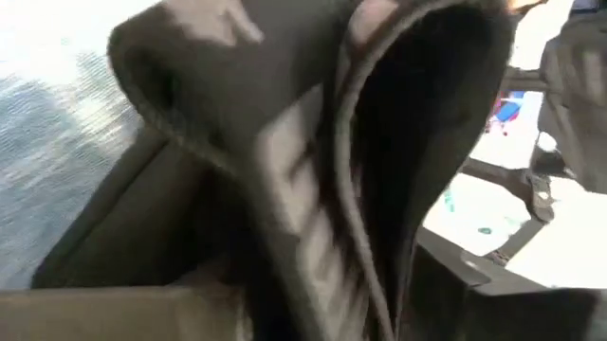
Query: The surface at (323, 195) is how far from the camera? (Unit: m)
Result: About 0.07 meters.
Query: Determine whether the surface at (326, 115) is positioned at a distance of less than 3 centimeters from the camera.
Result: No
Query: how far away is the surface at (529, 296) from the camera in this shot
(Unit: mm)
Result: Looks like 43 millimeters.
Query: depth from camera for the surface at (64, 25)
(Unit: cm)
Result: Roughly 20 centimeters.
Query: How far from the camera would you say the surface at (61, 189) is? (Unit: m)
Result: About 0.22 meters.
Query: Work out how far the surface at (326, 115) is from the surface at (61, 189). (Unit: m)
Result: Just about 0.24 meters.
